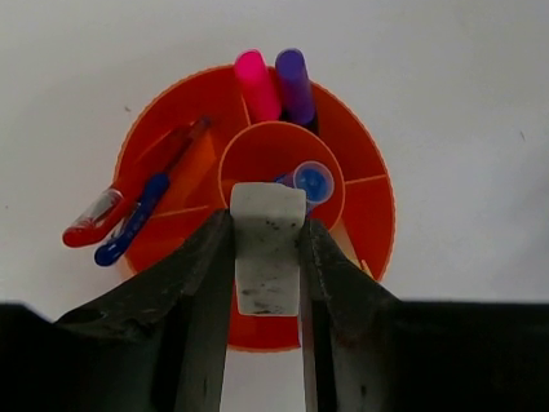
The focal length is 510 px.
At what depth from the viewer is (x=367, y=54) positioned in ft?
1.38

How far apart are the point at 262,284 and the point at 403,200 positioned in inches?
10.10

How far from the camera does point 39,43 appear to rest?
1.083ft

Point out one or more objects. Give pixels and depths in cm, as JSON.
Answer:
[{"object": "blue pen", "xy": [132, 227], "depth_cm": 20.7}, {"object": "round orange pot", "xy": [375, 212], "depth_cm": 28.5}, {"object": "red pen", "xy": [96, 222], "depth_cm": 19.2}, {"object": "blue-capped bottle", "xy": [313, 181], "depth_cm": 19.6}, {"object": "pink highlighter", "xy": [256, 87], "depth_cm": 25.3}, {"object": "purple marker", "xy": [295, 84], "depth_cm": 25.6}]

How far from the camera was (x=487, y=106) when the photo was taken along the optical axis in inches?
17.88

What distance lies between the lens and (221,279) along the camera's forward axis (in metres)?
0.13

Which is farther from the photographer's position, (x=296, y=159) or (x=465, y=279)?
(x=465, y=279)

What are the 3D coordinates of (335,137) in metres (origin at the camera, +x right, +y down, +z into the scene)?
(0.036, -0.041, 0.301)

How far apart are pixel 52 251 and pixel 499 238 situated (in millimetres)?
339

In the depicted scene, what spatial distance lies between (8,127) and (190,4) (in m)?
0.16

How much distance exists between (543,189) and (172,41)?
345 mm

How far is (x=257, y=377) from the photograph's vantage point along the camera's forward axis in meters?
0.33

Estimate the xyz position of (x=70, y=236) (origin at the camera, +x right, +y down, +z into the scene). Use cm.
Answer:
(-7.4, 1.1, 18.6)

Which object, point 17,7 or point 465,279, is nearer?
point 17,7

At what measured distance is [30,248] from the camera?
0.30 m

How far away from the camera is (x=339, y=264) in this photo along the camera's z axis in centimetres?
10.4

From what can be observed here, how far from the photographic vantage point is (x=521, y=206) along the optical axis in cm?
43.7

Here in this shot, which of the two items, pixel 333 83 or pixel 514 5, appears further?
pixel 514 5
